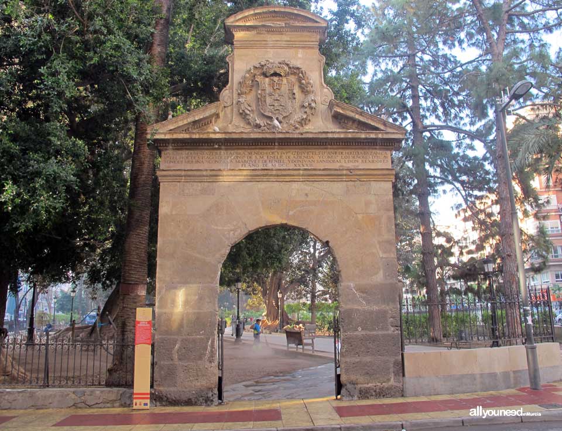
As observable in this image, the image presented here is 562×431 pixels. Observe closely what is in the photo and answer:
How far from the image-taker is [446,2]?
21875 mm

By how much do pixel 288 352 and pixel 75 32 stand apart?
52.0 ft

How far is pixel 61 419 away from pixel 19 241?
397 cm

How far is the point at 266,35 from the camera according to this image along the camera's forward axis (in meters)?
11.3

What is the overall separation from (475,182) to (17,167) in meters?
19.5

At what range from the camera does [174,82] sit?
50.8 feet

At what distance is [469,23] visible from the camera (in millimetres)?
21844

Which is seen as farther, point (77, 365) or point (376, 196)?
point (77, 365)

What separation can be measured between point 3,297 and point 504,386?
41.6ft

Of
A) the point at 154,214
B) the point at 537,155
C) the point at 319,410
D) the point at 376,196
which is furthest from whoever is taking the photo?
the point at 537,155

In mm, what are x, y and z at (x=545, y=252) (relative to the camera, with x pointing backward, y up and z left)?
(-23734, -1860, -13358)

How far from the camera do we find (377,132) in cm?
1048

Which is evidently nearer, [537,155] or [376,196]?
[376,196]

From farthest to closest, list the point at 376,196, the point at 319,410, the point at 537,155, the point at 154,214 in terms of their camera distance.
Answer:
the point at 537,155
the point at 154,214
the point at 376,196
the point at 319,410

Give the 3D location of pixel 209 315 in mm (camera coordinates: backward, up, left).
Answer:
(-9938, -2114, 1502)

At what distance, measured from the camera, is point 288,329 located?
78.9 feet

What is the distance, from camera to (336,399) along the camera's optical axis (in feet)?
32.4

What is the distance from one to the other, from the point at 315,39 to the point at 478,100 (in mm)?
10237

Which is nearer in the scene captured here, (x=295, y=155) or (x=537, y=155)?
(x=295, y=155)

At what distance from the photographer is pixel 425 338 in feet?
45.4

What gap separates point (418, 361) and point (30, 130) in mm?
9413

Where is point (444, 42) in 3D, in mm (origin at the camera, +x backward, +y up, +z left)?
(-23375, 8606, -8126)

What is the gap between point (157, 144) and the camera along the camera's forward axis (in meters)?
10.5
